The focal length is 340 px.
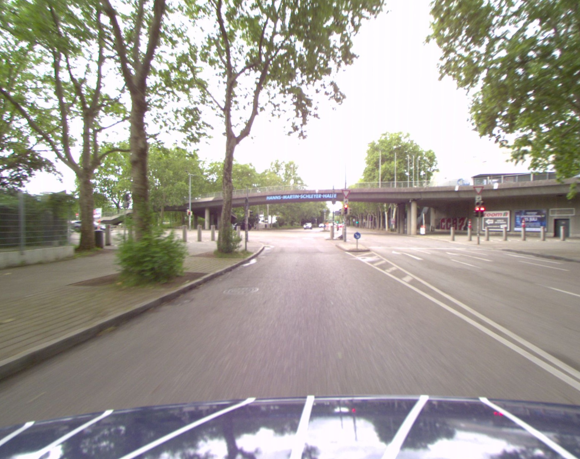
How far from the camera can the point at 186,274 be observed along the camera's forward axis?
11300 millimetres

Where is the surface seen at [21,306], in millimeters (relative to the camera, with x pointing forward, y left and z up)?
(7343, 5491, -1587)

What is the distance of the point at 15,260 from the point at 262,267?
8419mm

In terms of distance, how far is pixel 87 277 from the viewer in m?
10.9

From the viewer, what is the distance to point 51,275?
1127cm

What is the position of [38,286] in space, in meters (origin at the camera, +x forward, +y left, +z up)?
(9.48, 6.66, -1.51)

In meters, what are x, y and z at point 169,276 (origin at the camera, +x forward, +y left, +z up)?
(9.34, 3.19, -1.27)

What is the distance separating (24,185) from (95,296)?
3023 centimetres

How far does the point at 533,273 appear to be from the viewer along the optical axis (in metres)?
11.9

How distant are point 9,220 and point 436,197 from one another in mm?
44264

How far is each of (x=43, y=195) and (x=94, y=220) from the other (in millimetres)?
4913

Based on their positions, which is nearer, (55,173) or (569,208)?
(55,173)

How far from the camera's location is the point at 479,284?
9383 millimetres

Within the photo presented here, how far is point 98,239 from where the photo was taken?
19058 millimetres

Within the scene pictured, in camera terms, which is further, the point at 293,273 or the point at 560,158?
the point at 560,158

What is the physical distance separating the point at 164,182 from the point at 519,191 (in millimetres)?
58083

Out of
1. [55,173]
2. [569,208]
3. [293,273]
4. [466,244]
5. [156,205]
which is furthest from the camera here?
[156,205]

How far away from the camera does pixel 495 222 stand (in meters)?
43.1

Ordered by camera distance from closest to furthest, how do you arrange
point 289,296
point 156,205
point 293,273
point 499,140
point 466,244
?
point 289,296 < point 293,273 < point 499,140 < point 466,244 < point 156,205

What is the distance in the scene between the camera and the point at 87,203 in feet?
57.4

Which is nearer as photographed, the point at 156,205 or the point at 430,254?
the point at 430,254

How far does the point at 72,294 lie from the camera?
8380mm

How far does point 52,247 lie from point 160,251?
6.88 meters
